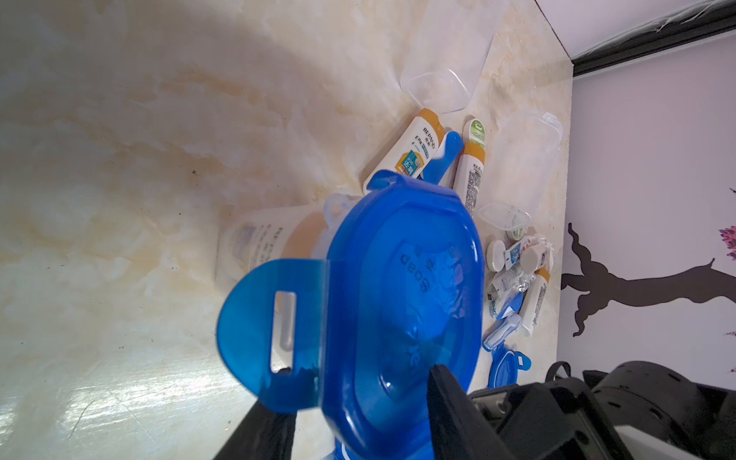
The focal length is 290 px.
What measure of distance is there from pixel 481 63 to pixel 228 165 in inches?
9.78

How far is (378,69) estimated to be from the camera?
27.6 cm

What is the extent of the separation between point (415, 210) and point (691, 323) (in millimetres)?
806

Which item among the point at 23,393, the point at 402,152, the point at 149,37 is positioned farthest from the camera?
the point at 402,152

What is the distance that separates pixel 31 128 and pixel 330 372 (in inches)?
7.04

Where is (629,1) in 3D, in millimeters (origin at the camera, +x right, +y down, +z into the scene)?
(528, -433, 581)

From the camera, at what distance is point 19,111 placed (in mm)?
127

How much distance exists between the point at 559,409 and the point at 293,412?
0.135 metres

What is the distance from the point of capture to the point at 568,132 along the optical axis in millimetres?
685

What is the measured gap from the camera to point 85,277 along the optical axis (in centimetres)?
14.5

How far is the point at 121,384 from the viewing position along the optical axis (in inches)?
6.21

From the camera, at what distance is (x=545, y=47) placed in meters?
0.575

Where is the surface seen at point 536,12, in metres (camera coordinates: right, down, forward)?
(0.320, -0.389, 0.543)

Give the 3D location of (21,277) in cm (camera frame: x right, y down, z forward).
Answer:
(-16.4, 2.1, 13.1)

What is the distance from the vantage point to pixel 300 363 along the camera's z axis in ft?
0.240

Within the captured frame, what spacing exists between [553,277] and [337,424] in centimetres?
69.0

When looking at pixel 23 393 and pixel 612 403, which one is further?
pixel 612 403

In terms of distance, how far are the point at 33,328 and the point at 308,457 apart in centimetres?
20.5

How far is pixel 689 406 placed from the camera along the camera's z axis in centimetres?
18.1

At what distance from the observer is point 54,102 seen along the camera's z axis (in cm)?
13.4

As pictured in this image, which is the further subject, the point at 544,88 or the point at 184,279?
the point at 544,88

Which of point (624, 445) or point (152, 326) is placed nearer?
point (624, 445)

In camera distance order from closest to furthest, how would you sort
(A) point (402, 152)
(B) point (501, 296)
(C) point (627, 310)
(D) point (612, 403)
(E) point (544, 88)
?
(D) point (612, 403)
(A) point (402, 152)
(B) point (501, 296)
(E) point (544, 88)
(C) point (627, 310)
